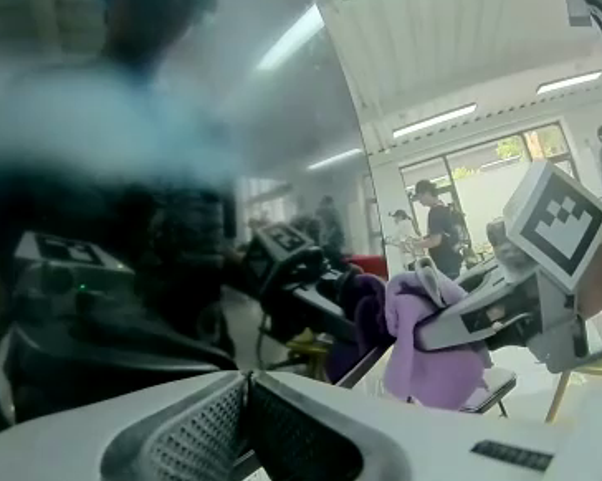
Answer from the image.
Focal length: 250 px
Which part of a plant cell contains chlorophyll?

Chlorophyll is contained in the chloroplasts.

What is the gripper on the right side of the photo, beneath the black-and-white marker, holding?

A soft purple item.

Estimate how far from the lens the spot at (445, 321) is.

Around 20.2 cm.

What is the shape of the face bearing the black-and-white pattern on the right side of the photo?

The face is roughly square.

Depth to the point located at (435, 374), please.

Around 20.0 cm.

please estimate depth for the spot at (450, 367)

Around 19.9 cm.

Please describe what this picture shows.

The picture shows a gripper's view of a bright room in which another gripper bearing a black-and-white marker grasps a soft purple item beside a dark reflective surface, with people in the background.

